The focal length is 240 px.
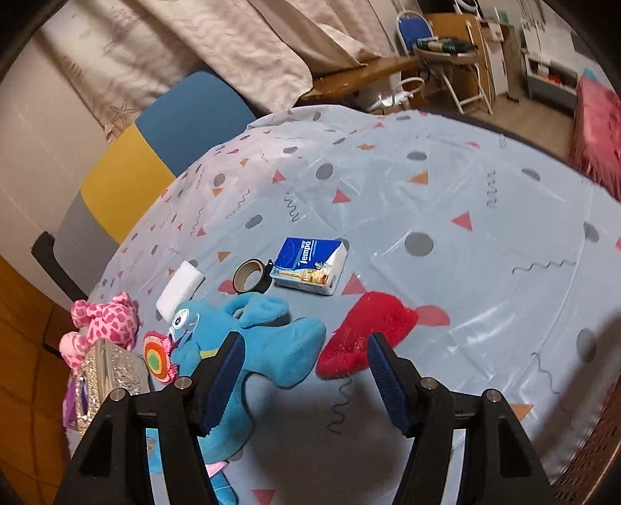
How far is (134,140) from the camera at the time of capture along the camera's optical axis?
61.1 centimetres

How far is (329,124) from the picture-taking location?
486 millimetres

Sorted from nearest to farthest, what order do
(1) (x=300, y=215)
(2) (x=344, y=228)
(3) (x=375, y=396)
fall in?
(3) (x=375, y=396)
(2) (x=344, y=228)
(1) (x=300, y=215)

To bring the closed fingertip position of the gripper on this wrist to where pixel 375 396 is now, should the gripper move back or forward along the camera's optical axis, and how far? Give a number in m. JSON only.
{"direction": "forward", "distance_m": 0.033}

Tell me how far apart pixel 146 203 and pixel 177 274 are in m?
0.60

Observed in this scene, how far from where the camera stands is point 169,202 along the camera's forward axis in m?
0.61

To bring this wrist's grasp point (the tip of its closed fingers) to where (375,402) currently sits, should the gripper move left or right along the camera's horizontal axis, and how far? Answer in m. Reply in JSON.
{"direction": "right", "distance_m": 0.054}

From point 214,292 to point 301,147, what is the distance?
0.30 m

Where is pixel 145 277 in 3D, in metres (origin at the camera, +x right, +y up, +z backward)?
(-0.375, -0.016, -0.469)

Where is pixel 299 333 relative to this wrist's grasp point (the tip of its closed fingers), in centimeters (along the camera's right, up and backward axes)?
(-0.5, -1.3, -5.4)

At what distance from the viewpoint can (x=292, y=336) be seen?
0.18 m

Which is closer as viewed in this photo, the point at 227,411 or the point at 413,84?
the point at 227,411

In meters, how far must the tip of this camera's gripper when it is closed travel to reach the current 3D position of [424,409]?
0.08

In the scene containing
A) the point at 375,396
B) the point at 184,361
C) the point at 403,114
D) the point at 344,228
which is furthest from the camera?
the point at 403,114

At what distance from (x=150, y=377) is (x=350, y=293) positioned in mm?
316

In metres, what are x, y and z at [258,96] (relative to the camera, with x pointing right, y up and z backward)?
(-0.172, 0.643, -0.696)

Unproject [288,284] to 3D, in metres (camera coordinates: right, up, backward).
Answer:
(-0.018, -0.015, -0.255)

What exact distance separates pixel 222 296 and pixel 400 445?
0.878 ft

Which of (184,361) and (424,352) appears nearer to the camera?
(424,352)

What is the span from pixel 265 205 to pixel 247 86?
0.66 metres

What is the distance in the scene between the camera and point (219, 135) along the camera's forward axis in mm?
718

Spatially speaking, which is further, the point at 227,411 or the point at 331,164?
the point at 331,164

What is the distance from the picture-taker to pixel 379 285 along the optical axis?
21.6cm

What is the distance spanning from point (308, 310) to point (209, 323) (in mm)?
99

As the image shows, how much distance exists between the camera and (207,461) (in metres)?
0.15

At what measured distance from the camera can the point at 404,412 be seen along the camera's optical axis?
0.06 m

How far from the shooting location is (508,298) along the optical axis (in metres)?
0.15
